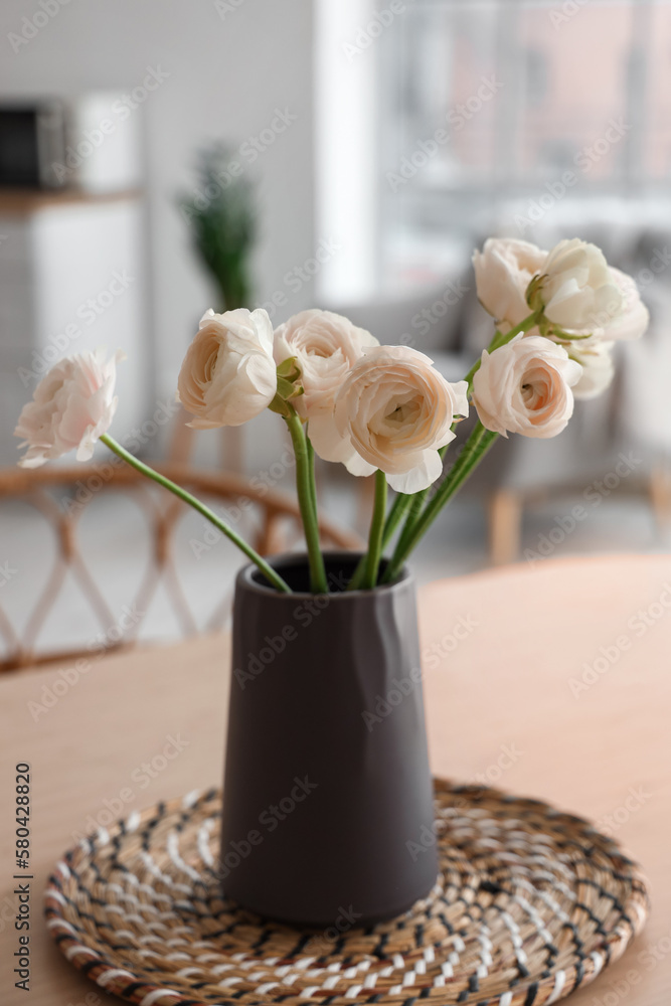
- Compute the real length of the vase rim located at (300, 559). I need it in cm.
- roughly 10.9 centimetres
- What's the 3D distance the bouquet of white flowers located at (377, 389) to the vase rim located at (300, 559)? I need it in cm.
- roughly 22.2 centimetres
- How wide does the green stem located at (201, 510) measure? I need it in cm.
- roughly 0.5 centimetres
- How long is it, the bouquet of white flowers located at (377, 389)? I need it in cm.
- roughly 35.2 centimetres
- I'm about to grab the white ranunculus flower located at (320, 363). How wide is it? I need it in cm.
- roughly 7.9 centimetres
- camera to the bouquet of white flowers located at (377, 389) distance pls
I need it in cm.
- roughly 96.1 centimetres
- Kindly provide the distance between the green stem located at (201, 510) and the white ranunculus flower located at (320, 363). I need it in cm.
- roughly 11.5 centimetres
